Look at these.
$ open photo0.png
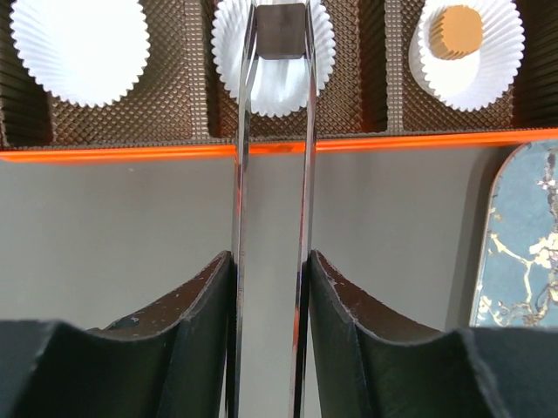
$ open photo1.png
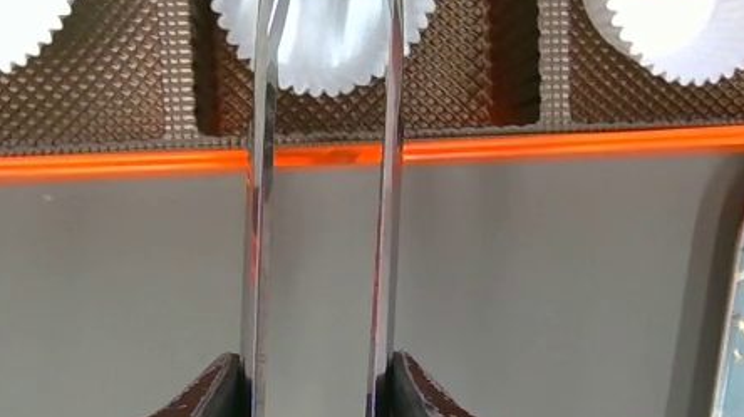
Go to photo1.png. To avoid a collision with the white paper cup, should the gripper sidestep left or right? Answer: left
